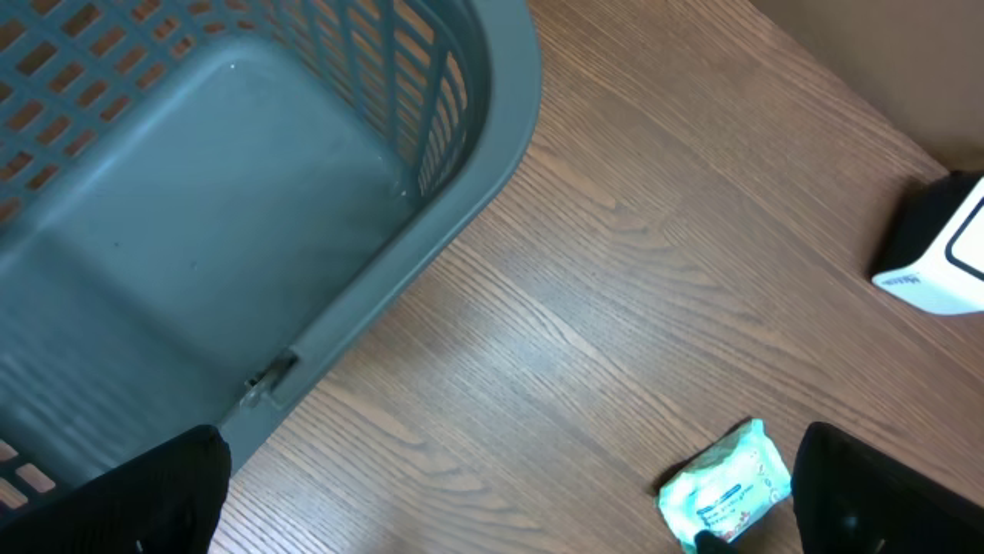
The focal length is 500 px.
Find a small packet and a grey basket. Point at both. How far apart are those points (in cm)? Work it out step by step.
Small packet: pixel (729, 485), depth ≈ 45.0 cm
Grey basket: pixel (262, 145), depth ≈ 43.9 cm
Offset across the image ≈ 51.8 cm
Depth offset = 45.0 − 43.9 = 1.1 cm
Straight-line distance = √(offset across the image² + depth offset²) = √(51.8² + 1.1²) = 51.8 cm
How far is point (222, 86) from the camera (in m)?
0.44
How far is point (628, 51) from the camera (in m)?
0.49
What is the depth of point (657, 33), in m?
0.49
